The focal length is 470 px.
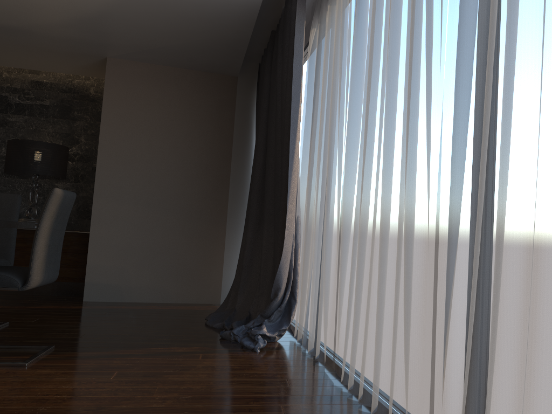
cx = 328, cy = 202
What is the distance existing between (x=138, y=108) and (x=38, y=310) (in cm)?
217

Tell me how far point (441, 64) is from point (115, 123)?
161 inches

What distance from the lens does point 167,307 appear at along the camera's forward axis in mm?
4668

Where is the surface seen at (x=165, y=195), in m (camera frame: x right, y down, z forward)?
(-1.71, -0.07, 4.99)

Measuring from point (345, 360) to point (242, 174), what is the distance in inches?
124

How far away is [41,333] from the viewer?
10.7ft

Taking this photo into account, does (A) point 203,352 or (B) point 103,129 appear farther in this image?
(B) point 103,129

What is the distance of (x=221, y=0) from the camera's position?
356 cm

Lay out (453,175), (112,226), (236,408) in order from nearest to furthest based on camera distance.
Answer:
1. (453,175)
2. (236,408)
3. (112,226)

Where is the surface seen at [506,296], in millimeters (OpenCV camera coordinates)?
(494, 260, 1313)

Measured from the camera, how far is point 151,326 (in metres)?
3.71

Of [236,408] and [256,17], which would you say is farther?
[256,17]

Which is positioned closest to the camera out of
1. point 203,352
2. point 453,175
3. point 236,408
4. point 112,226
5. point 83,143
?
point 453,175

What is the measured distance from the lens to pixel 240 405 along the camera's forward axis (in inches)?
84.5

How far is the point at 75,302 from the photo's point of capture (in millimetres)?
4642

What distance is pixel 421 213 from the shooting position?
6.11ft

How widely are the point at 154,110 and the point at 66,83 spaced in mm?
1563

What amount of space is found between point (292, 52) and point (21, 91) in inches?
156

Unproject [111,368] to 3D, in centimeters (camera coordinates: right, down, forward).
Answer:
(-118, 90, 257)

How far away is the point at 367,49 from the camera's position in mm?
2544

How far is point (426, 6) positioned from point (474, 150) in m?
0.71

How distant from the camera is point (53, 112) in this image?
5.66 metres
